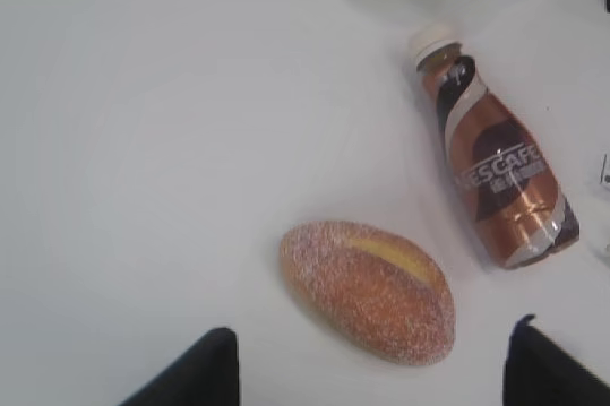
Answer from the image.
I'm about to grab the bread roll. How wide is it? about 61 millimetres
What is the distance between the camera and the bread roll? about 281 millimetres
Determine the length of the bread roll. about 106 millimetres
